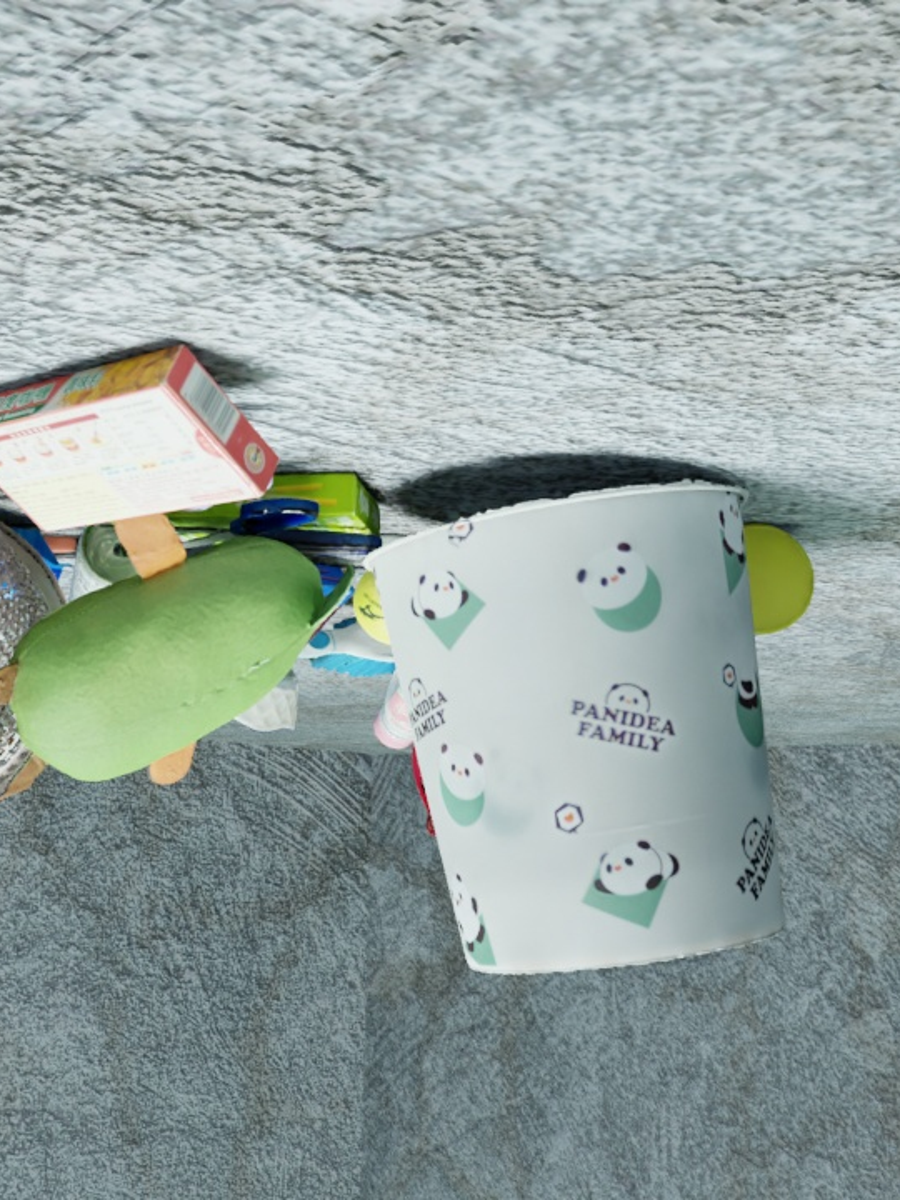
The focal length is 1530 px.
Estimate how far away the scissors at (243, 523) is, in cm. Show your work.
Edge pixels: (82, 534), (379, 534)
Physical size across the view ≈ 17.6 cm
Size in pixels = 379 − 82 = 297 px
Distance from the camera = focal length × physical size ÷ size in pixels = 1530 × 17.6 ÷ 297 = 90.7 cm
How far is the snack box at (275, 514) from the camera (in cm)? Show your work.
Edge pixels: (169, 516), (379, 521)
Physical size across the view ≈ 12.9 cm
Size in pixels = √((379 − 169)² + (521 − 516)²) = 210 px
Distance from the camera = focal length × physical size ÷ size in pixels = 1530 × 12.9 ÷ 210 = 94.0 cm
